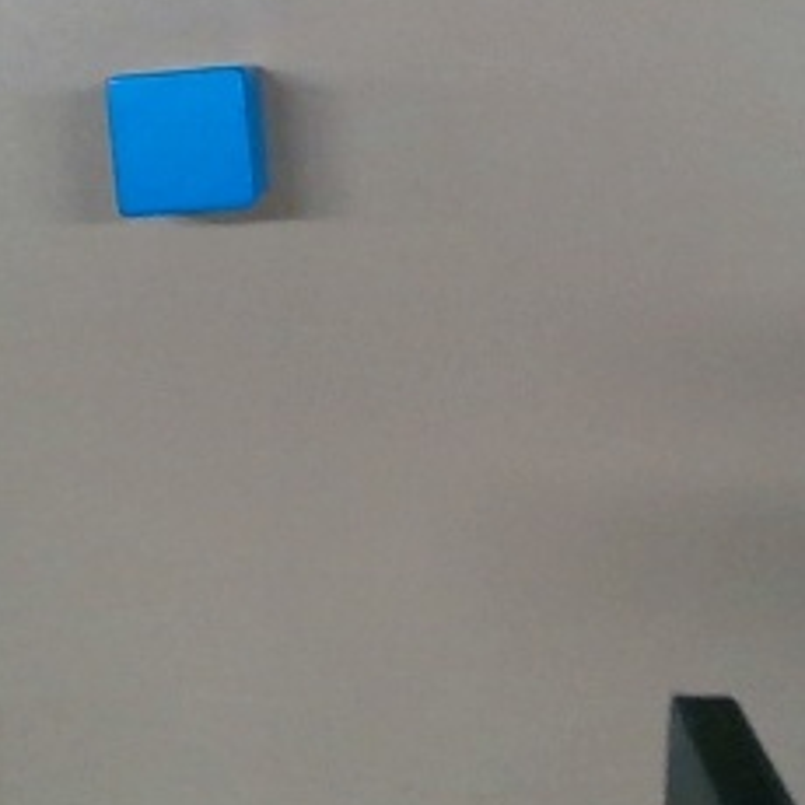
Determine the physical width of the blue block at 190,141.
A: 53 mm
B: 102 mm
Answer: A
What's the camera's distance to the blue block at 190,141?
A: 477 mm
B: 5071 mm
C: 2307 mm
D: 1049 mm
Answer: A
